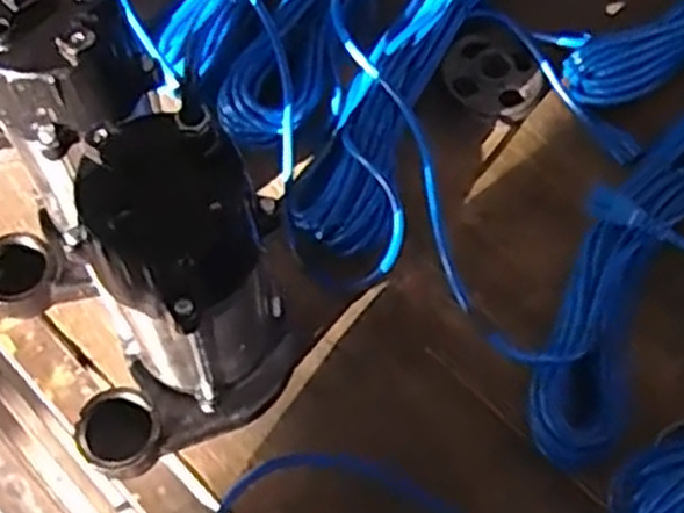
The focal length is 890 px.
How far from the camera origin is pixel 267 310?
60.3cm

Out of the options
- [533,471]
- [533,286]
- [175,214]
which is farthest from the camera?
[533,286]

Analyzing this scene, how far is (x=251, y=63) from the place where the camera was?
0.756m

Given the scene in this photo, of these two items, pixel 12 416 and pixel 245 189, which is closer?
pixel 245 189

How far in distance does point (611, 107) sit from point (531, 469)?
1.086 ft

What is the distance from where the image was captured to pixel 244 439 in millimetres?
646

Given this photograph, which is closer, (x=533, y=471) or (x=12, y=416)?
(x=533, y=471)

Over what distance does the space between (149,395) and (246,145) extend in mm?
244

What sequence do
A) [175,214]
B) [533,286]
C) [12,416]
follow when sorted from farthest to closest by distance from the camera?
[12,416] → [533,286] → [175,214]

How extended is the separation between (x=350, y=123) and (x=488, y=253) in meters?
0.156

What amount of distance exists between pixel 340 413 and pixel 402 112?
0.819 feet

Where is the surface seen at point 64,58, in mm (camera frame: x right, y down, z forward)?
(-150, -107, 476)

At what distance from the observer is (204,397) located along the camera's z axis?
59.3 centimetres

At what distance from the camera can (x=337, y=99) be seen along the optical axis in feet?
2.481

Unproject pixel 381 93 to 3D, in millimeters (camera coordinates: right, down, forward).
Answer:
(33, -135, 730)

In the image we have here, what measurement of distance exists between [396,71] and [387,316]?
0.212m

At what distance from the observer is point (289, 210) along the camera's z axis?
2.329ft

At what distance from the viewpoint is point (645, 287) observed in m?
0.694

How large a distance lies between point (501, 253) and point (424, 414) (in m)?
0.152

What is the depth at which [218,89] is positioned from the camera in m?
0.738

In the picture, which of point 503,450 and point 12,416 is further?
point 12,416

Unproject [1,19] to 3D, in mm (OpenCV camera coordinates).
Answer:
(-182, -127, 472)

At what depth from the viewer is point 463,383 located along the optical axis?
0.681 meters
